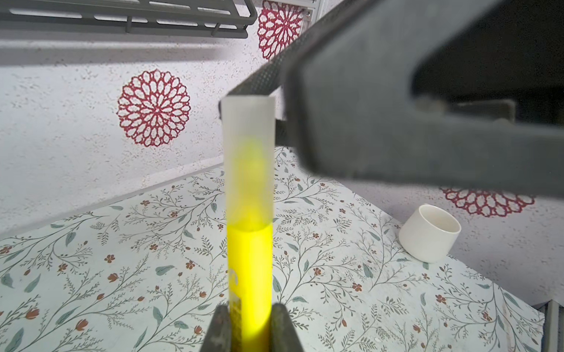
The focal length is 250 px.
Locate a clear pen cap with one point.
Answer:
[247,157]

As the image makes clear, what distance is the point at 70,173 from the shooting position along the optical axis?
46.6 cm

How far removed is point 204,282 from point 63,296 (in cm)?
21.4

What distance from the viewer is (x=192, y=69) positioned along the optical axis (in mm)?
563

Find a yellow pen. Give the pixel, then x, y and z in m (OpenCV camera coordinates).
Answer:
[250, 264], at (-0.010, 0.025, 0.076)

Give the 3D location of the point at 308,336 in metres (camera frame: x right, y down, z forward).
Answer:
(0.039, 0.235, 0.395)

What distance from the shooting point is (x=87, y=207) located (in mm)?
500

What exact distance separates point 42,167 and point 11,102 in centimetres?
12.0

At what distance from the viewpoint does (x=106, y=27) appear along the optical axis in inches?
13.06

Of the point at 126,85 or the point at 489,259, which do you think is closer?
the point at 126,85

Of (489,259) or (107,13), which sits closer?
(107,13)

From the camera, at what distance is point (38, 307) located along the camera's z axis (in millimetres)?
326

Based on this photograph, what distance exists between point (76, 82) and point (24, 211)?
0.859 ft

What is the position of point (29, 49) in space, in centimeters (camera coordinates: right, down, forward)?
(-39.6, -18.7, 34.6)

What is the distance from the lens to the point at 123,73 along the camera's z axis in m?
0.459

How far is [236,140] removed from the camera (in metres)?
0.070

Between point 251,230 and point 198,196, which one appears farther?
point 198,196

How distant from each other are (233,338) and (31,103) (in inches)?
20.90

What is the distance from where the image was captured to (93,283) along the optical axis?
37.2 centimetres
